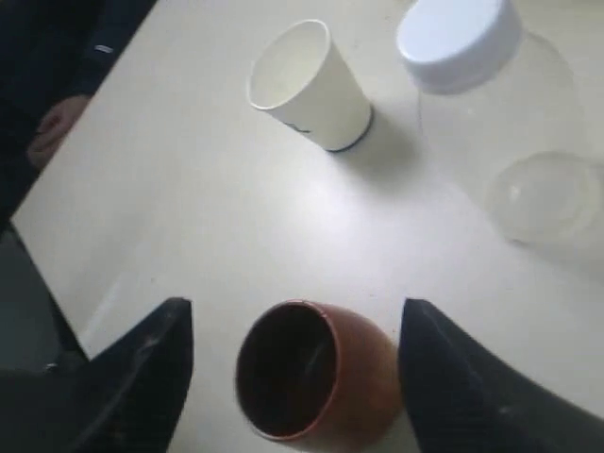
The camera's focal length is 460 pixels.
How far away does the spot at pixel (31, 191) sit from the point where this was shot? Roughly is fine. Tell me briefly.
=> Along the camera's viewing axis, the spot at pixel (31, 191) is 0.77 m out.
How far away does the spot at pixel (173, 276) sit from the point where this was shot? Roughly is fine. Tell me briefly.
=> Along the camera's viewing axis, the spot at pixel (173, 276) is 0.45 m out.
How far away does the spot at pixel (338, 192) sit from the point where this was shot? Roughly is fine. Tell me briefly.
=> Along the camera's viewing axis, the spot at pixel (338, 192) is 0.36 m out.
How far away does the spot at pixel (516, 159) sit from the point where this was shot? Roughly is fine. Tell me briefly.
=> Along the camera's viewing axis, the spot at pixel (516, 159) is 0.19 m out.
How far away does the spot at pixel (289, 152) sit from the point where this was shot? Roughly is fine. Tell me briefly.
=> Along the camera's viewing axis, the spot at pixel (289, 152) is 0.42 m out.
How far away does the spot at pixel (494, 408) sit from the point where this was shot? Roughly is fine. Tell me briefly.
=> Along the camera's viewing axis, the spot at pixel (494, 408) is 0.07 m out.
